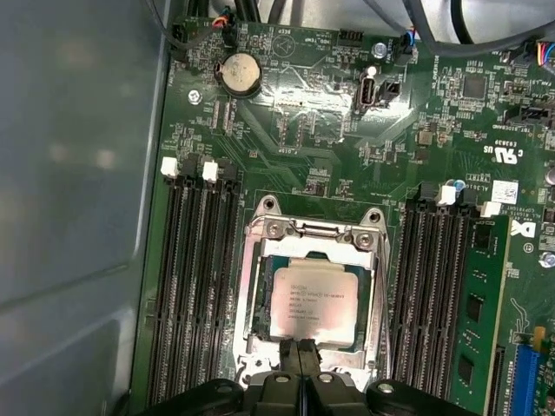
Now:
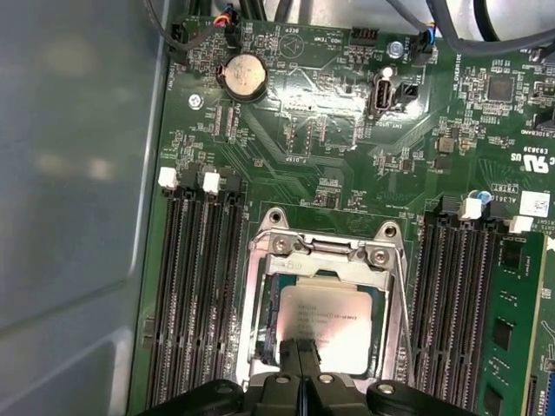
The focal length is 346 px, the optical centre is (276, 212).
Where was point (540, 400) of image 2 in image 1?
[509, 370]
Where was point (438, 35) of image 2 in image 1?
[417, 37]
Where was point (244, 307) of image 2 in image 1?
[240, 287]
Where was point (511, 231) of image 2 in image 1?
[482, 215]
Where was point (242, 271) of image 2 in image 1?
[238, 254]
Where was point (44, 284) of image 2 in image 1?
[62, 259]
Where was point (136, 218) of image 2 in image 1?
[139, 205]
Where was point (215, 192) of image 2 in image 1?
[214, 180]
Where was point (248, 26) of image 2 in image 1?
[244, 27]
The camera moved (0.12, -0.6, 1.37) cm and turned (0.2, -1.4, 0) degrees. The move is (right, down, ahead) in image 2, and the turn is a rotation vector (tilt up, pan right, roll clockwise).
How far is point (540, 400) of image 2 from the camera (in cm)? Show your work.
Match in image 1: (509, 370)
Lens distortion: small
Corrected for the turn = (509, 370) rotated by (-0.2, 1.4, 0) degrees = (522, 374)
Shift in y = 374 − 400 = -26 px
Pixels from centre = 374 − 212 = 162 px
Depth = (focal length × move down − pixels from centre × move ahead) / shift = (346 × (-0.6) − 162 × 1.37) / (-26) = (-207.6 − 221.94) / (-26) = -429.54 / (-26) = 16.5 cm
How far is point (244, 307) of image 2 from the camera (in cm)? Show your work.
Match in image 1: (240, 287)
Lens distortion: small
Corrected for the turn = (240, 287) rotated by (-0.2, 1.4, 0) degrees = (249, 288)
Shift in y = 288 − 307 = -19 px
Pixels from centre = 288 − 212 = 76 px
Depth = (focal length × move down − pixels from centre × move ahead) / shift = (346 × (-0.6) − 76 × 1.37) / (-19) = (-207.6 − 104.12) / (-19) = -311.72 / (-19) = 16.4 cm
